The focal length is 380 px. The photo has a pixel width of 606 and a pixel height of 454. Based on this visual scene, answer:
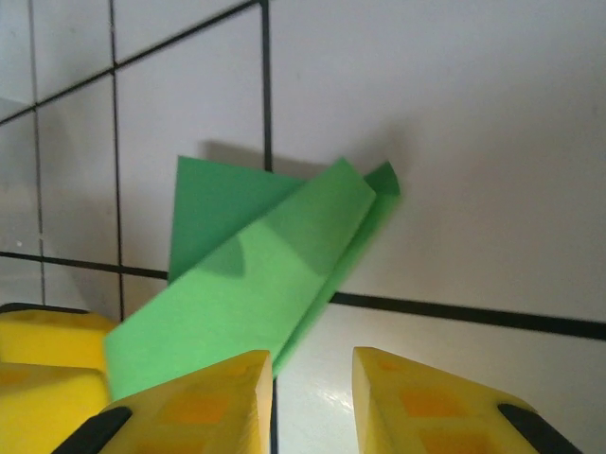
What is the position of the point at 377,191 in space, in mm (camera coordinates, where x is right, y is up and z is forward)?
(21, 11, 105)

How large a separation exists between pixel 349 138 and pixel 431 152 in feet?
0.081

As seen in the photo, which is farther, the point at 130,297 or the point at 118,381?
the point at 130,297

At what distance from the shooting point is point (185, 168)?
14.1cm

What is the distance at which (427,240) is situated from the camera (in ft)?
0.320

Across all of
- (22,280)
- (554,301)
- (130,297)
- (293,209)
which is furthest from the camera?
(22,280)

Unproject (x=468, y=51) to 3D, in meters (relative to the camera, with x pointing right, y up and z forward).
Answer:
(0.040, 0.044, 0.090)

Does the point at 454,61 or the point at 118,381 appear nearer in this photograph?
the point at 454,61

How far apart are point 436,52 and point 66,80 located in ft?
0.699

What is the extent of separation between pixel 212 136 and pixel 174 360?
83mm

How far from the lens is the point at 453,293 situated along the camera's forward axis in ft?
0.309

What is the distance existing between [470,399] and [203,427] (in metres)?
0.045

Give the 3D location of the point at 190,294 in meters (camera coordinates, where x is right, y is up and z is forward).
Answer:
(-0.037, -0.021, 0.122)

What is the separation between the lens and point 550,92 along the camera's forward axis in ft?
0.264

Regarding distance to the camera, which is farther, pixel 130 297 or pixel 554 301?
pixel 130 297

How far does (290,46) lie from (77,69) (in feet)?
0.498

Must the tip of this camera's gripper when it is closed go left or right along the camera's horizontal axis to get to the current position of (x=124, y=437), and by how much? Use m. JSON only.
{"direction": "left", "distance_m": 0.030}

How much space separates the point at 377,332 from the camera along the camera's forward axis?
4.21 inches

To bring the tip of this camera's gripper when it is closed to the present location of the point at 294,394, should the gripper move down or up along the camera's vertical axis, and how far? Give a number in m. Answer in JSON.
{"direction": "down", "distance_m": 0.021}

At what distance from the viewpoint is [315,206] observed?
106 mm

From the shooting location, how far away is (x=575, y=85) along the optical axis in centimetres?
7.8

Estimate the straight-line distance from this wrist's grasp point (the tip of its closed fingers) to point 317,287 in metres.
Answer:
0.026

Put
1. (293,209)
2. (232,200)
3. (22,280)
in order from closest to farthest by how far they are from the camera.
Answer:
1. (293,209)
2. (232,200)
3. (22,280)

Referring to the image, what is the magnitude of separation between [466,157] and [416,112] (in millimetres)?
18

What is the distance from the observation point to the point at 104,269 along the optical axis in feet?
0.647

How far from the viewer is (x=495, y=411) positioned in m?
0.060

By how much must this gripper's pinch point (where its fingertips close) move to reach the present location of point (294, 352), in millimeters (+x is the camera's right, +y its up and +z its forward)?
(-5, -6, 32)
